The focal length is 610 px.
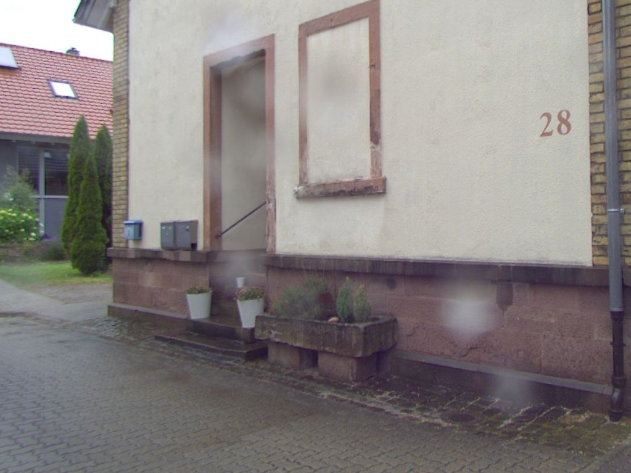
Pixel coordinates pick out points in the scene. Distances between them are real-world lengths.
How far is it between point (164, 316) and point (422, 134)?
5437mm

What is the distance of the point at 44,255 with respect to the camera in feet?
75.7

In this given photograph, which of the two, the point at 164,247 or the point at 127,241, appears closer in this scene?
the point at 164,247

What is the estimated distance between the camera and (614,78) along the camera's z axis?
446 cm

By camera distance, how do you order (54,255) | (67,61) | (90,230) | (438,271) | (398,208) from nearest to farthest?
(438,271), (398,208), (90,230), (54,255), (67,61)

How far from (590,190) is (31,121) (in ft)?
88.1

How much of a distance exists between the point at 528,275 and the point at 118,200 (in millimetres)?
7925

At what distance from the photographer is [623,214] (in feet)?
14.8

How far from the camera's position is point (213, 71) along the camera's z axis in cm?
898

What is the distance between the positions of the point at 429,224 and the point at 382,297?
96cm

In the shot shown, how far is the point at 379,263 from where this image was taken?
646 cm

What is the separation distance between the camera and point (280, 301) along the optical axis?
22.4 feet

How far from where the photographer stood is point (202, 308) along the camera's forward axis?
28.6ft

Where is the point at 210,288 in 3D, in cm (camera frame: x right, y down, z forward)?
(-143, 68, 880)

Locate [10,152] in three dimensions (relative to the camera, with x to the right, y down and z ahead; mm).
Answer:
(-12400, -3383, 26815)

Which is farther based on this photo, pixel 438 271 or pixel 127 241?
pixel 127 241

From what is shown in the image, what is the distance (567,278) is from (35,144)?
2663cm

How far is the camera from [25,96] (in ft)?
94.1

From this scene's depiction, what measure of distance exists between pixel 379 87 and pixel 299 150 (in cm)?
145

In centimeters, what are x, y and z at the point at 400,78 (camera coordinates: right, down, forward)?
(89, -159, 629)

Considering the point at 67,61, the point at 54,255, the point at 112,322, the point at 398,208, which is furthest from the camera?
the point at 67,61

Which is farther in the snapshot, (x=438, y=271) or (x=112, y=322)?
(x=112, y=322)

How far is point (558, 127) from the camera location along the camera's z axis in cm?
501
